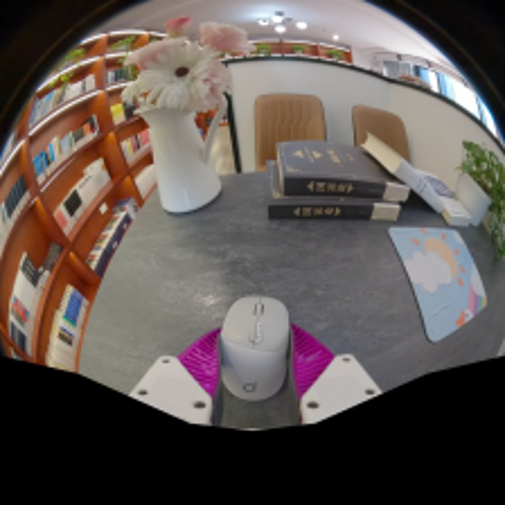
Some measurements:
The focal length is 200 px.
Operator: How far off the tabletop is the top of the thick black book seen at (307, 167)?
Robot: Its top is 7.0 centimetres up.
